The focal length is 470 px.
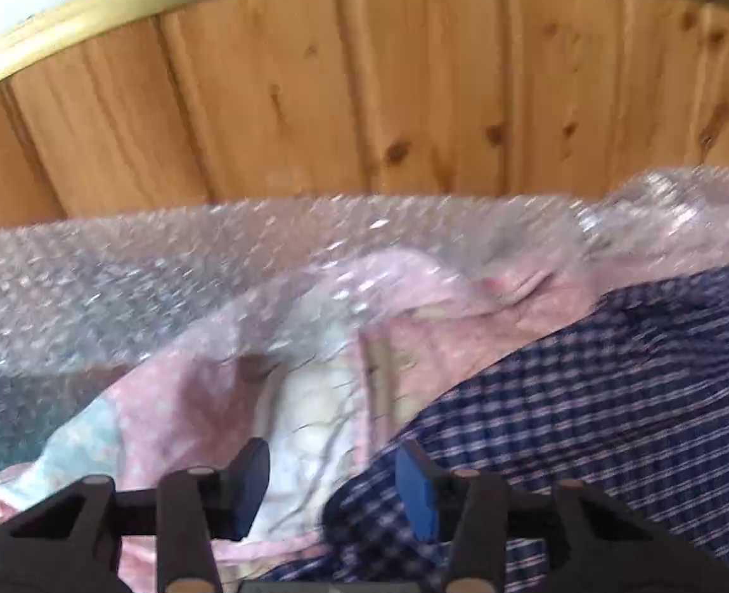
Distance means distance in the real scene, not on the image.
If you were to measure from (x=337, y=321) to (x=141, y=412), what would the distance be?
11.6 cm

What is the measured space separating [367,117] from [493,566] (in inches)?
9.77

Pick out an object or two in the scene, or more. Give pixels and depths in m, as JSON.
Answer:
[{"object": "wood-panel wall", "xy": [392, 82], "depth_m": 0.253}, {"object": "checked shirt", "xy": [646, 407], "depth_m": 0.193}]

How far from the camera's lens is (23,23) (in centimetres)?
17.1

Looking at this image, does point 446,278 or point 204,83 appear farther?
point 446,278

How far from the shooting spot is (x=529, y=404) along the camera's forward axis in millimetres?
202

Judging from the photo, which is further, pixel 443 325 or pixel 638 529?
pixel 443 325

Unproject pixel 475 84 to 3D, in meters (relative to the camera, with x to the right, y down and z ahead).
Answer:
(0.069, -0.130, 0.264)

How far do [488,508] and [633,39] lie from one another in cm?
33.2

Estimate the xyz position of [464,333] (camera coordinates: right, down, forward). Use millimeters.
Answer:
(55, 20, 256)

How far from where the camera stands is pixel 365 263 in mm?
275

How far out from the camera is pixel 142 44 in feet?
0.661

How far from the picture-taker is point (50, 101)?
0.659 feet

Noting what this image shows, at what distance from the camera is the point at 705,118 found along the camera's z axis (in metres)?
0.313

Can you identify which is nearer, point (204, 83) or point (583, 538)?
point (583, 538)

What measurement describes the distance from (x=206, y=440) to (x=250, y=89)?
18.2 centimetres

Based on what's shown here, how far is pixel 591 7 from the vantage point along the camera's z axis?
241 mm

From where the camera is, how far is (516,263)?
0.955 feet
